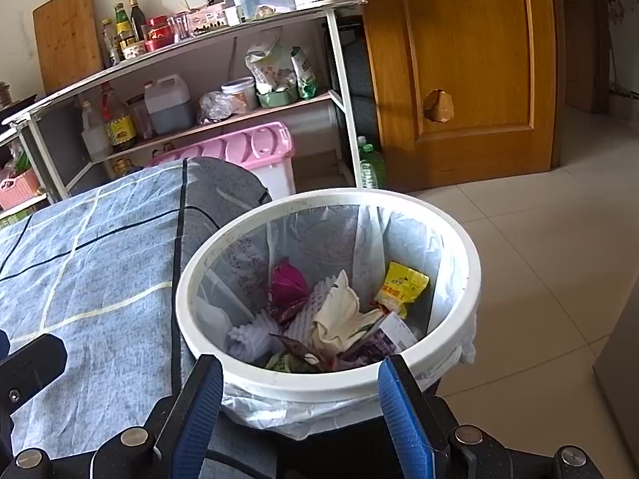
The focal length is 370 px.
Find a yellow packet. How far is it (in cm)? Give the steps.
Position in the image: (402, 287)
Opposite edges: (383, 281), (417, 298)
Apparent span = sqrt((417 - 383)^2 + (298 - 281)^2) = 38 px
True span ≈ 3.8 cm
Depth = focal length * true span / apparent span = 370 * 3.8 / 38 = 37.0 cm
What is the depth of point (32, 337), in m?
0.300
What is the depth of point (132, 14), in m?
1.074
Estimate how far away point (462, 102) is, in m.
1.140
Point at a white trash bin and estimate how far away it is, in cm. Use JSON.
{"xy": [348, 229], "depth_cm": 39.0}
